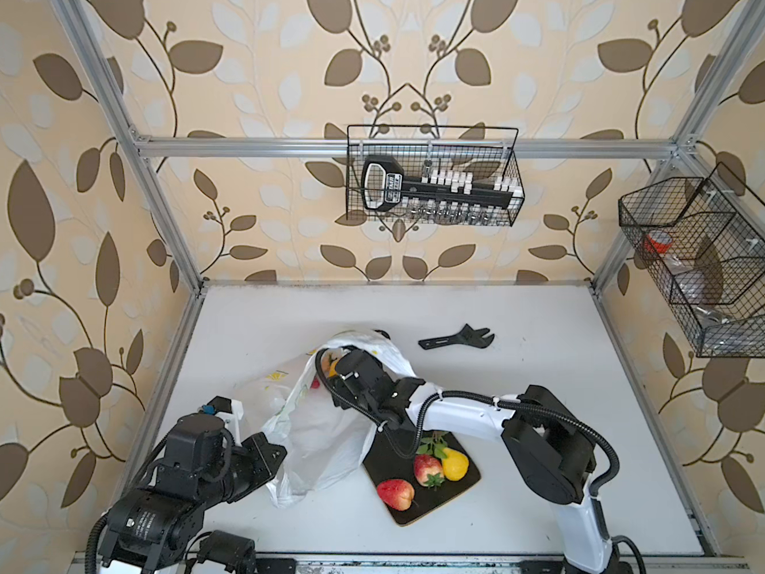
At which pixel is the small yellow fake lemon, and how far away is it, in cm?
(456, 465), 83.8 cm
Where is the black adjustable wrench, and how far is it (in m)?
(480, 338), 1.095 m
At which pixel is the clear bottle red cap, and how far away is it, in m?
(708, 317), 0.733 m
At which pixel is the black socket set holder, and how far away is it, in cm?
(385, 183), 85.5 cm
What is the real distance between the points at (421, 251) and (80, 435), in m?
0.890
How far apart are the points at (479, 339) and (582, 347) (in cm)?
26.7
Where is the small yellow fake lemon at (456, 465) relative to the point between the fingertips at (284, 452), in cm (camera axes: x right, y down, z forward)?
31.3, 6.6, 14.2
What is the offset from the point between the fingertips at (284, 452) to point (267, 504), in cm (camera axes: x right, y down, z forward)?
-1.2, 5.8, -6.4
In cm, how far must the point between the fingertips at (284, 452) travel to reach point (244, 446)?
10.6
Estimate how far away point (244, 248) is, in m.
1.186
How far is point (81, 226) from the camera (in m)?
0.809
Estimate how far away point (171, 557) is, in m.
0.450
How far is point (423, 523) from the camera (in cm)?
81.8
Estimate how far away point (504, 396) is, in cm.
56.8
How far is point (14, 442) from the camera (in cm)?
65.4
